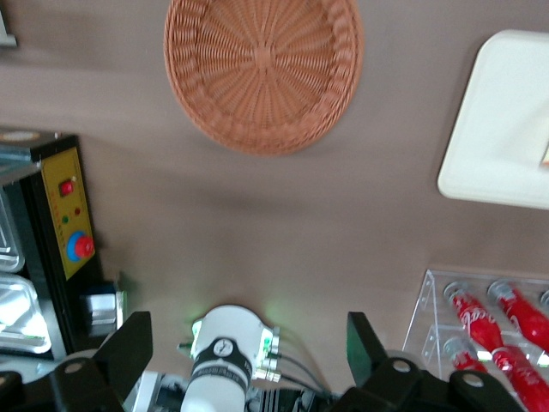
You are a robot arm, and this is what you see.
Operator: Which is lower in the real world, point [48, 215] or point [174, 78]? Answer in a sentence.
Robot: It's point [174, 78].
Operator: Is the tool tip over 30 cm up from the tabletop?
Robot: yep
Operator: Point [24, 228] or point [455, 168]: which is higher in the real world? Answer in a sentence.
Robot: It's point [24, 228].
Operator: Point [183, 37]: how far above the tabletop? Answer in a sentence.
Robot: Its height is 3.3 cm.
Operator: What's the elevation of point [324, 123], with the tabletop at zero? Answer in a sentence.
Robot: It's 5.0 cm up.
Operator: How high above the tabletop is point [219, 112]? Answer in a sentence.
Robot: It's 1.9 cm up.
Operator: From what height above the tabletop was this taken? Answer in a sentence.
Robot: The camera is at 58.8 cm.
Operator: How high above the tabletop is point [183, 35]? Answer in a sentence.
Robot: It's 3.4 cm up.
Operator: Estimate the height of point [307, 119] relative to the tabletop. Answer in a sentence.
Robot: It's 2.5 cm up.
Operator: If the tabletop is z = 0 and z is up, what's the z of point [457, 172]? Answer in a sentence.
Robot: Its height is 0.0 cm.
